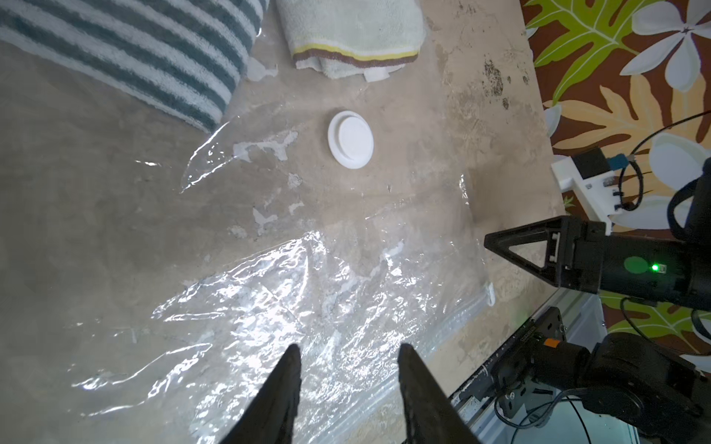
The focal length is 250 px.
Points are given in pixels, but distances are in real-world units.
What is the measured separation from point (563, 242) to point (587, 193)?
0.073 metres

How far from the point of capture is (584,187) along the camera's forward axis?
26.8cm

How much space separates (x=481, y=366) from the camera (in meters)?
0.340

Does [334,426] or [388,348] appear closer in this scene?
[334,426]

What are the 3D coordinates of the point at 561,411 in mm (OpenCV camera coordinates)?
(353, 307, 421)

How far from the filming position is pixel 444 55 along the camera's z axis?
1.165ft

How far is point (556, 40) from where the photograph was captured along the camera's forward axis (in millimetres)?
517

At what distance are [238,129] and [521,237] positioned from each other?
11.78 inches

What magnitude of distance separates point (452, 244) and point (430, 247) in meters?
0.042

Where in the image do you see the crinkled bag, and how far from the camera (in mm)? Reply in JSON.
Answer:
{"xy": [307, 289], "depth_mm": 229}

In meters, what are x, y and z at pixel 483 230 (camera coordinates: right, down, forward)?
(0.193, 0.017, 0.368)

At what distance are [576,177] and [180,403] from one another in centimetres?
41.5

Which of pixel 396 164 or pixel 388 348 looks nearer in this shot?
pixel 388 348

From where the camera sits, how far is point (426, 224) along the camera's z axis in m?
0.310

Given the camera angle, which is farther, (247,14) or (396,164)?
(396,164)

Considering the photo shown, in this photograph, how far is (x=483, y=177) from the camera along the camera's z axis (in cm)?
37.7

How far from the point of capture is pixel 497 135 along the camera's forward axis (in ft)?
1.335

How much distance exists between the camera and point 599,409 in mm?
300
